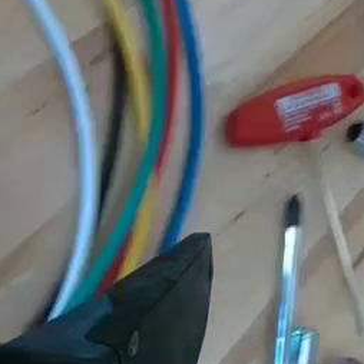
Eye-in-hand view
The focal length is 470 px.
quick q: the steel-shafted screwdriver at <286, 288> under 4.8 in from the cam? no
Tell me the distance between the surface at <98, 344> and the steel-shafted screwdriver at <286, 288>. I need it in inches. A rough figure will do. 6 in
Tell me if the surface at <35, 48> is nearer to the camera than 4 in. no
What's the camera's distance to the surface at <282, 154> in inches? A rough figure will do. 8 in
